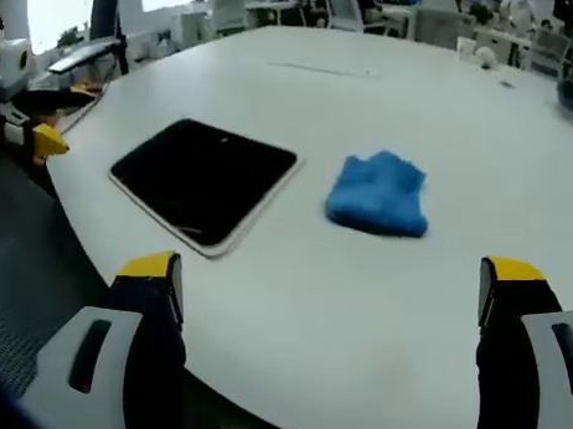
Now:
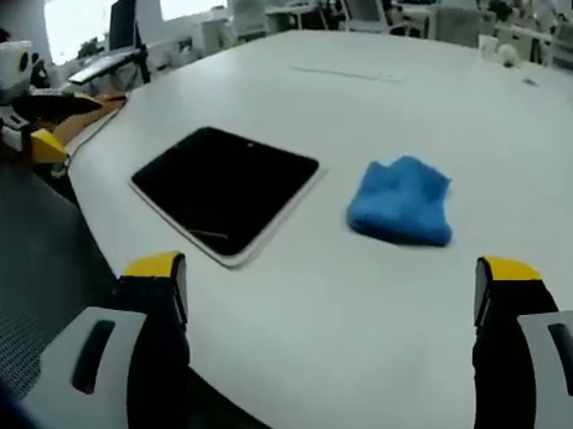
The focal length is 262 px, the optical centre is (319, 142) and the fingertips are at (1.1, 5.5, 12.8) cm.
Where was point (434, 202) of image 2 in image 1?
[410, 195]
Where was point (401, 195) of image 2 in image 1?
[378, 188]
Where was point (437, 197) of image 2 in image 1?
[412, 190]
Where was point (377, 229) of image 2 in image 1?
[356, 221]
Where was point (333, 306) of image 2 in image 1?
[314, 296]
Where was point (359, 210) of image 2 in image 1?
[337, 202]
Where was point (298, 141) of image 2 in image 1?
[277, 135]
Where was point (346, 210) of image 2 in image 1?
[324, 201]
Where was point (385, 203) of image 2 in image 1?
[363, 196]
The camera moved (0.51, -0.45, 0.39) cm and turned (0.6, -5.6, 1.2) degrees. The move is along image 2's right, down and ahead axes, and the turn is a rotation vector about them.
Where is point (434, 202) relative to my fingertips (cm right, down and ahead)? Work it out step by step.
In image 1: (410, 195)
Lens distortion: too large to triangulate
Depth ~ 23.5 cm
Right of the camera ~ 11.3 cm
Down from the camera ~ 5.9 cm
Offset = (right, down, depth) - fingertips = (11.3, 5.9, 23.5) - (1.1, 5.5, 12.8) = (10.2, 0.4, 10.7) cm
Between the fingers? no
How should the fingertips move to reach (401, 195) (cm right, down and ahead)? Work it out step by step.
In image 1: (378, 188)
Lens distortion: small
With the camera's turn undone = (378, 188) rotated by (-0.6, 5.6, -1.2) degrees = (407, 191)
Disparity in x = 407 - 401 = 6 px, too small to triangulate
Depth ~ 22.9 cm
Right of the camera ~ 7.5 cm
Down from the camera ~ 4.8 cm
Offset = (right, down, depth) - fingertips = (7.5, 4.8, 22.9) - (1.1, 5.5, 12.8) = (6.4, -0.7, 10.1) cm
Between the fingers? no
